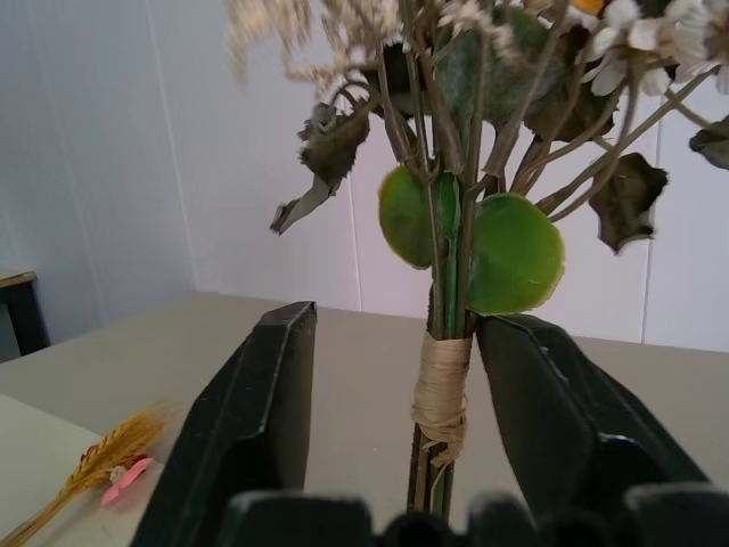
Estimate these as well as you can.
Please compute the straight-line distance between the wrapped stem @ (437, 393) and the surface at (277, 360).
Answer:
4.7 centimetres.
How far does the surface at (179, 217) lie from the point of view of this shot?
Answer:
93.5 centimetres.
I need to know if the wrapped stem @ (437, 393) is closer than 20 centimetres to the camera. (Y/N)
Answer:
Y.
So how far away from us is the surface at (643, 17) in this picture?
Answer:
9.1 centimetres.
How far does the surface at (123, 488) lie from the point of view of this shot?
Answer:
36.3 centimetres.
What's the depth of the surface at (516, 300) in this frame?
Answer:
9.5 centimetres.
